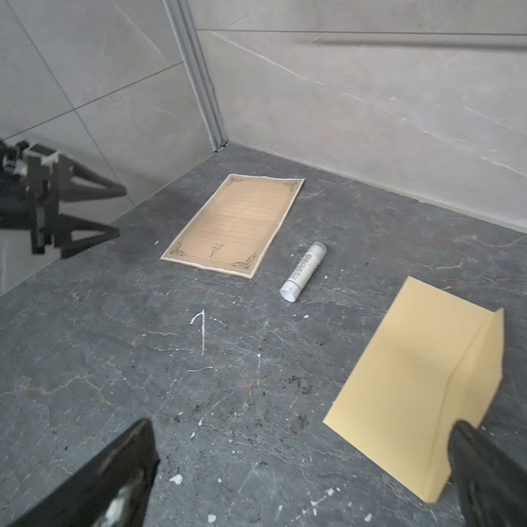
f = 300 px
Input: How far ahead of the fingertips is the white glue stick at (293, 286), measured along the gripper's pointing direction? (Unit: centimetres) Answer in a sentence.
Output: The gripper's remaining advance to be level with the white glue stick at (293, 286) is 29.0 centimetres.
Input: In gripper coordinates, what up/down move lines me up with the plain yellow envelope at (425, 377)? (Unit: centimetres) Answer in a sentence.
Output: The up/down move of the end effector in its own frame that lines it up with the plain yellow envelope at (425, 377) is 16.6 centimetres down.
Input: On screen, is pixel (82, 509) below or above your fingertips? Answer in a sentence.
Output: In the image, pixel (82, 509) is below the fingertips.
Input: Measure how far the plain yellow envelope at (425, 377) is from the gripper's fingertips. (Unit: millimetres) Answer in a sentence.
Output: The Euclidean distance from the gripper fingertips to the plain yellow envelope at (425, 377) is 279 millimetres.
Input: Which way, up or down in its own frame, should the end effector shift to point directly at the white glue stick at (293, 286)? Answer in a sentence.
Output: For pointing at the white glue stick at (293, 286), the required vertical shift in the gripper's own frame is down.
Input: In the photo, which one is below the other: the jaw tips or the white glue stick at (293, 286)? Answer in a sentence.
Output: In the photo, the jaw tips are below the white glue stick at (293, 286).
